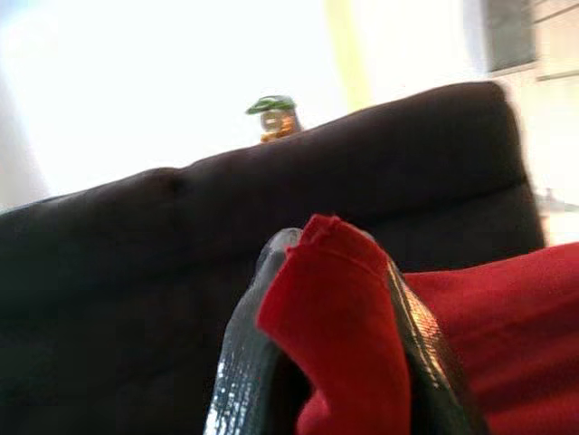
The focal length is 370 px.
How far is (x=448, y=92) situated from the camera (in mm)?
651

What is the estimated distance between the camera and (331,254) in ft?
0.20

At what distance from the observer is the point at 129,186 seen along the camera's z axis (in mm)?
686

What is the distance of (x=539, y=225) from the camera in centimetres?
64.8

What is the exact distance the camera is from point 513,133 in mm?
652

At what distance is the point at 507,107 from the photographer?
650 millimetres

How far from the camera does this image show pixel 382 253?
0.07m

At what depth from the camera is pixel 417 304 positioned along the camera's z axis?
6.6cm
